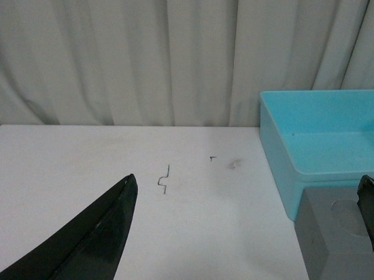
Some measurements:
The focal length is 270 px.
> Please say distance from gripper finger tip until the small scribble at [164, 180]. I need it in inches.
15
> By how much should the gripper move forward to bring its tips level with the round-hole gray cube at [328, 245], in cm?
10
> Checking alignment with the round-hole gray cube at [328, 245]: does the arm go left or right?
right
